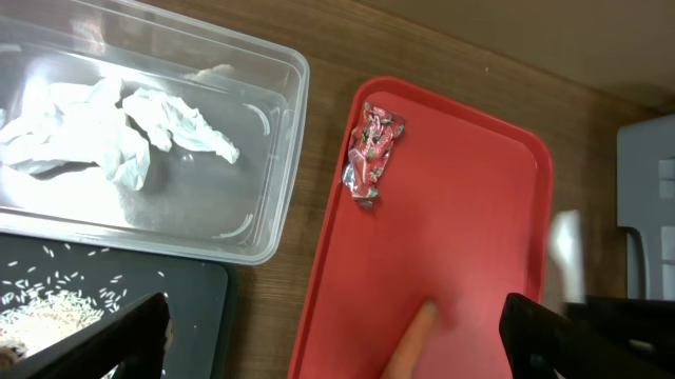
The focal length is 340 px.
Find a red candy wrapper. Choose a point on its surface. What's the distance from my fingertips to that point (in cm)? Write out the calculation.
Where the fingertips would meet: at (334, 311), depth ≈ 9.5 cm
Red candy wrapper: at (378, 130), depth ≈ 40.2 cm
Ahead = object depth − fingertip depth = 40.2 − 9.5 = 30.7 cm
Right of the fingertips ≈ 4.8 cm
Down from the fingertips ≈ -10.4 cm
Distance = √(ahead² + right² + down²) = √(30.7² + 4.8² + (-10.4)²) = 32.8 cm
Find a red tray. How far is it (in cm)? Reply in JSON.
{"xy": [446, 243], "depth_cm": 42.2}
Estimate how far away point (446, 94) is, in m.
0.459
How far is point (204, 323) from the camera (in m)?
0.331
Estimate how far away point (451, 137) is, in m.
0.448
